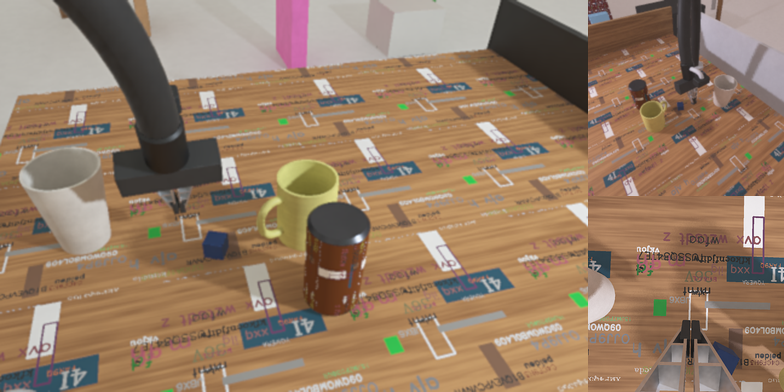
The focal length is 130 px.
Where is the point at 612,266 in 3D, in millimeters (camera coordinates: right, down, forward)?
(-93, -34, 175)

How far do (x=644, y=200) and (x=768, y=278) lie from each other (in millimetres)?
191

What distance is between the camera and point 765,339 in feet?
0.55

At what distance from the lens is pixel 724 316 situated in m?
0.17

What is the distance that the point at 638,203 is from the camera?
176 mm

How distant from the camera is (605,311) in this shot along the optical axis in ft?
0.53

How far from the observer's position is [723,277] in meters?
0.17

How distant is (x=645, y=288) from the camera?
0.17 metres

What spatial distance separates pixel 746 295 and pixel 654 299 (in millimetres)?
119

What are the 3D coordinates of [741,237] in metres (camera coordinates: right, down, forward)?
(0.073, -0.075, 0.172)

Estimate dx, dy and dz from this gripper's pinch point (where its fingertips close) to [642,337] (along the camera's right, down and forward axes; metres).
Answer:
(-0.058, 0.024, 0.048)

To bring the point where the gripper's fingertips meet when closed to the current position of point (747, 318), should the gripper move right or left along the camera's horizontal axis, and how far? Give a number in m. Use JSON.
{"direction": "right", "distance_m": 0.075}

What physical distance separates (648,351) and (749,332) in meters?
0.13

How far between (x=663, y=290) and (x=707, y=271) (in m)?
0.06

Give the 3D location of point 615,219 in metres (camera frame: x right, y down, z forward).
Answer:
(-0.090, -0.095, 0.176)

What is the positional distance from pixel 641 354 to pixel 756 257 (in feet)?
0.63

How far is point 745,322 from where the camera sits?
0.17m

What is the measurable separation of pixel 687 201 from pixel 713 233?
0.05 meters

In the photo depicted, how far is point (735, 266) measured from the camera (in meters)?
0.17

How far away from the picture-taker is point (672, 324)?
0.17 metres
